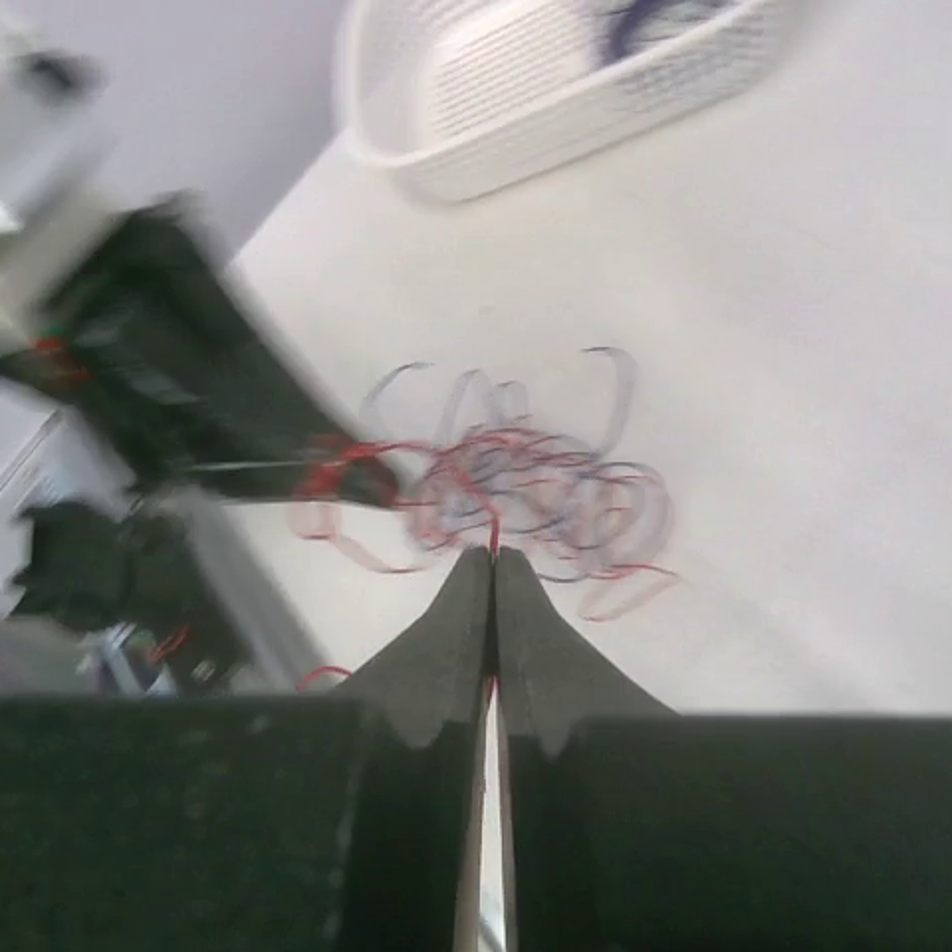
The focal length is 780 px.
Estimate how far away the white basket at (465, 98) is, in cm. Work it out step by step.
Actual size ~ 30.1 cm
Edge pixels: (338, 100), (716, 100)
Size in pixels = 716 - 338 = 378 px
Depth = focal length * actual size / size in pixels = 780 * 30.1 / 378 = 62.1 cm
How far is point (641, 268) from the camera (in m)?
0.553
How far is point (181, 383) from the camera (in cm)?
25.8
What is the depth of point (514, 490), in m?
0.542
